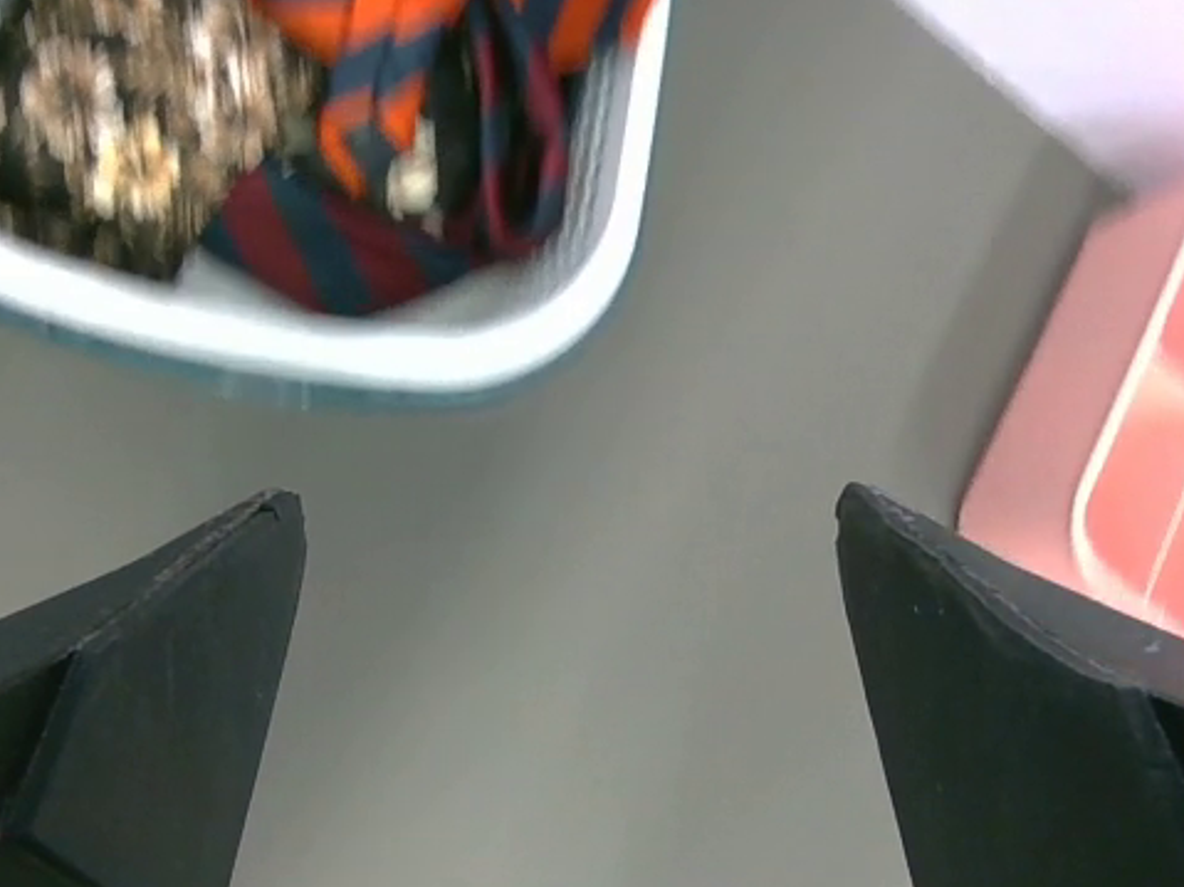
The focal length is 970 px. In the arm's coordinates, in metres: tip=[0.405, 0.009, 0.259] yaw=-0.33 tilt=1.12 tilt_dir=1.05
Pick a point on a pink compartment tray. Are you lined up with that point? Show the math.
Pink compartment tray: at (1128, 487)
Going straight down, the gripper lands at: (350, 562)
Error right in the picture ≈ 0.368 m
Error up in the picture ≈ 0.037 m
Picture right, in the arm's axes = (cos(yaw), sin(yaw)) = (cos(-0.33), sin(-0.33)) = (0.946, -0.324)
Picture up, in the arm's axes = (-sin(yaw), cos(yaw)) = (0.324, 0.946)
Move = error right × picture right + error up × picture up = 0.368 × (0.946, -0.324) + 0.037 × (0.324, 0.946) = (0.360, -0.084) m
Goal = tip + move = (0.405, 0.009) + (0.360, -0.084) = (0.765, -0.075) m
Distance to move = √(0.360² + (-0.084)²) = 0.370 m
Lined up (within 0.02 m)? 0.370 ≥ 0.02, so no
